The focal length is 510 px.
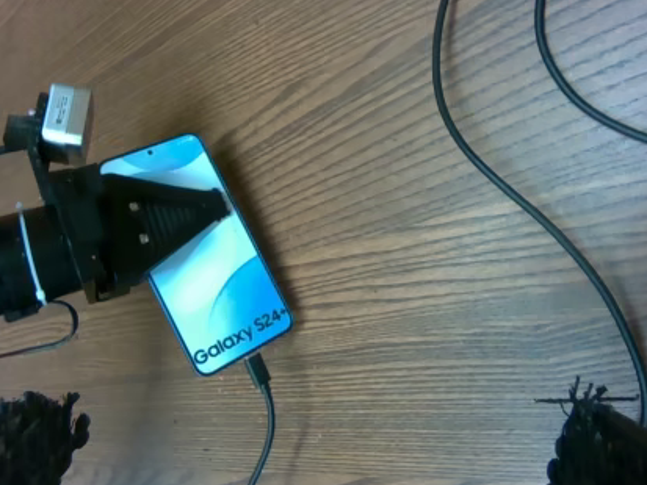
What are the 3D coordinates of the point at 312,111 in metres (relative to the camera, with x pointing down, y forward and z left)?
(-0.092, 0.357, 0.008)

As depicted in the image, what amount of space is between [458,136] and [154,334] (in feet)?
1.046

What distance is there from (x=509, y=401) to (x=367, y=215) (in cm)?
14.4

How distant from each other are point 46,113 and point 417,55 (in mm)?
230

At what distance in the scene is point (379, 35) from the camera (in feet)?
1.070

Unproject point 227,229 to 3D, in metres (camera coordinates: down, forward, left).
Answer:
(-0.009, 0.355, 0.067)

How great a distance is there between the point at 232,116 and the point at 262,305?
150 mm

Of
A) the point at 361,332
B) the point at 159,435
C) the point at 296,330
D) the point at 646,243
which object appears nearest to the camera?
the point at 646,243

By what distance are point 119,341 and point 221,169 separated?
0.691 feet

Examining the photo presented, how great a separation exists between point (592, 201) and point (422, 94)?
0.117 metres

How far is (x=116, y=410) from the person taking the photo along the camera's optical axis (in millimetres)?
501

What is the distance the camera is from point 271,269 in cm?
38.6

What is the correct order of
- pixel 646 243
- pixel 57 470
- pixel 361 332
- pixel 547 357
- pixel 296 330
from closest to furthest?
pixel 57 470
pixel 646 243
pixel 547 357
pixel 361 332
pixel 296 330

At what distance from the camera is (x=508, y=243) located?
295 mm

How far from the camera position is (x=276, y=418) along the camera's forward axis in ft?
1.295

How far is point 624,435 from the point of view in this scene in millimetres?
78

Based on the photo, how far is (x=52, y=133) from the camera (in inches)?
11.95

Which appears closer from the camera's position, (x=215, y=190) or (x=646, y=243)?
(x=646, y=243)

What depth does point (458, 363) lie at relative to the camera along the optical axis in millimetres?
316

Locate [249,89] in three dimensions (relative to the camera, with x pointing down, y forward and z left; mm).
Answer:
(-116, 384, 56)

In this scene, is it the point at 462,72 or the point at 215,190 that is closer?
the point at 462,72

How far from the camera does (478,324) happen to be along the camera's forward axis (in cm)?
30.8
